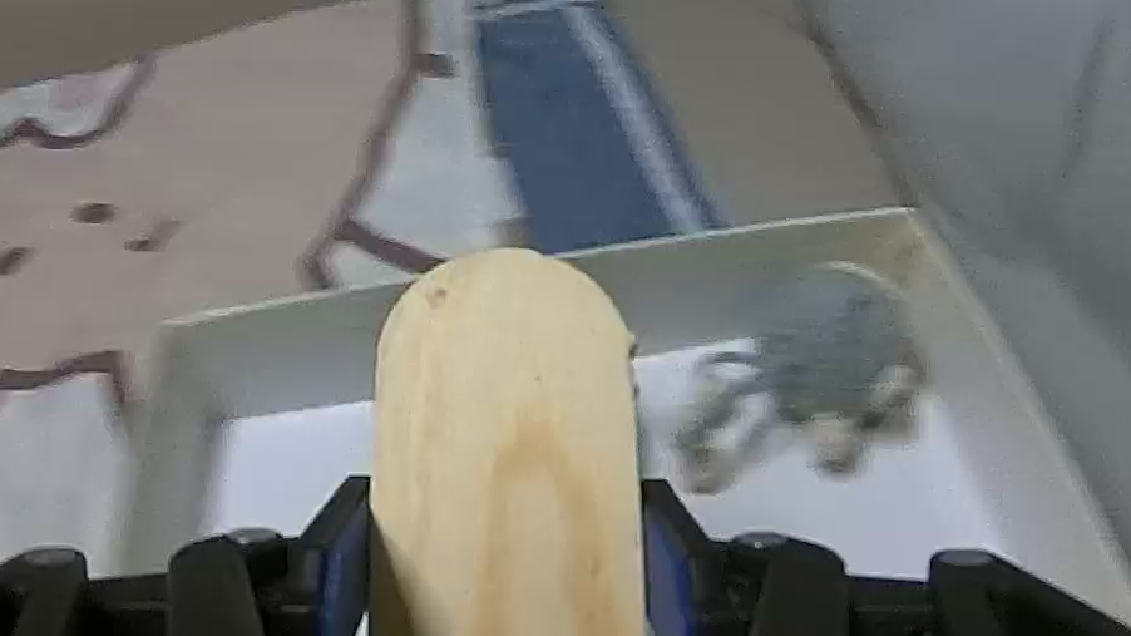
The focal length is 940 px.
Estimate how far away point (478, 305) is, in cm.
14.1
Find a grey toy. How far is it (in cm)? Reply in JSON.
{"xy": [839, 369], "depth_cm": 27.7}
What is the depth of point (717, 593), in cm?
10.2
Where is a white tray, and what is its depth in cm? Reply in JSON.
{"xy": [260, 397], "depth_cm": 32.7}
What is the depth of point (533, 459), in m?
0.131
